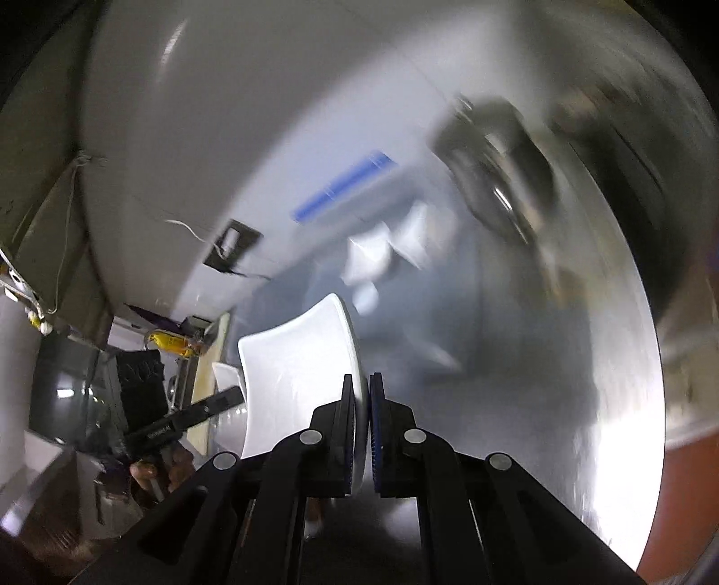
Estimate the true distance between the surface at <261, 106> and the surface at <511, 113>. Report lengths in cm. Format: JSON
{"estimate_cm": 32.8}
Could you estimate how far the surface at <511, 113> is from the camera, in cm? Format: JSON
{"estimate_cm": 16.2}
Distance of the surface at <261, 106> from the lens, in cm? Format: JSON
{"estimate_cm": 30.5}
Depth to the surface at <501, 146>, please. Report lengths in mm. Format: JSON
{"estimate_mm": 179}
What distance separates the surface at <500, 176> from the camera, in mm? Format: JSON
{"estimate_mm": 191}
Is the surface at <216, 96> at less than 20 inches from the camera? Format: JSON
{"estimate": true}
